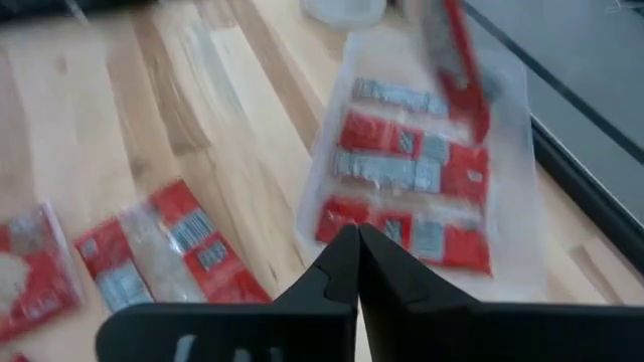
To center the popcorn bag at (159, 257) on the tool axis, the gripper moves 157mm left and 105mm down.
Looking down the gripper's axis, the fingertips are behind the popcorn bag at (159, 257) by 147mm.
